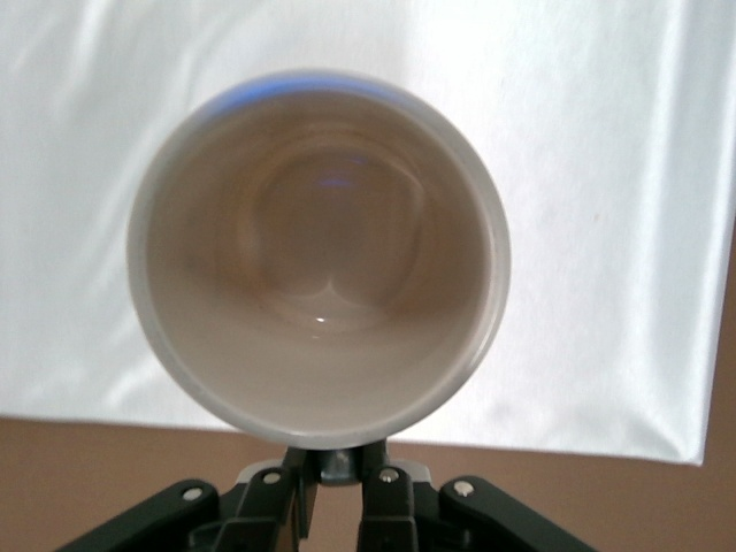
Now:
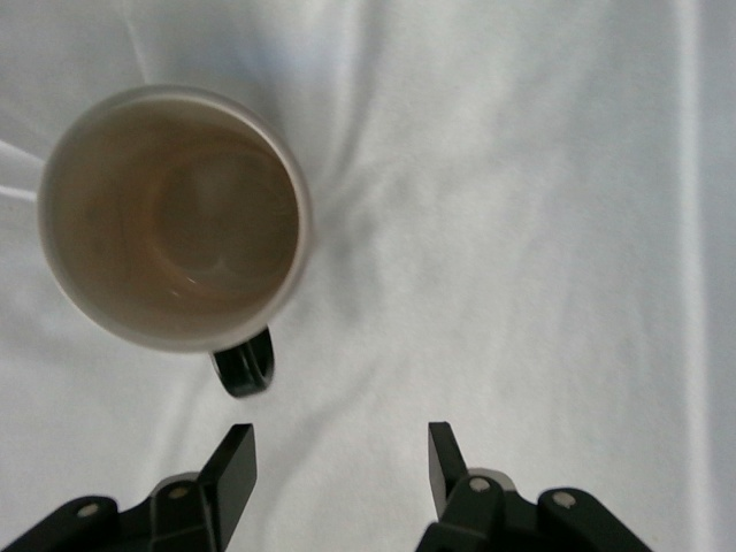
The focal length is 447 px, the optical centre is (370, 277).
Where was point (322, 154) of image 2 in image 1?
out of view
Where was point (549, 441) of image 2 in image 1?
[505, 61]
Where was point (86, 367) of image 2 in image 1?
out of view
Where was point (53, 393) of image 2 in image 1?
out of view
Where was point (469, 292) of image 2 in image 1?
out of view
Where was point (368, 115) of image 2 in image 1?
out of view
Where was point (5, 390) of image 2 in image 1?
out of view
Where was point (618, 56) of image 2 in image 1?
out of view
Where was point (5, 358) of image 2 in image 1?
out of view
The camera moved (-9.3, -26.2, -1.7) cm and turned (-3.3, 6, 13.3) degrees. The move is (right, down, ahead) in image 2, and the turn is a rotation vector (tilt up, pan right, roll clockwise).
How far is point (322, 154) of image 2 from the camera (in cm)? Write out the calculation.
In image 1: out of view, so can't triangulate
Estimated depth ≈ 23.9 cm
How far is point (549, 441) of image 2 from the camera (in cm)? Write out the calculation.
In image 1: (505, 61)
Lens distortion: small
Corrected for the turn = (505, 61) rotated by (3.3, -6, -13.3) degrees = (403, 13)
Disparity in y = 13 − 441 = -428 px
Pixels from centre = 13 − 277 = -264 px
Depth = (focal length × move down − pixels from centre × move ahead) ÷ disparity = (447 × (-26.2) − (-264) × (-1.7)) ÷ (-428) = (-11711.4 − 448.8) ÷ (-428) = -12160.2 ÷ (-428) = 28.4 cm
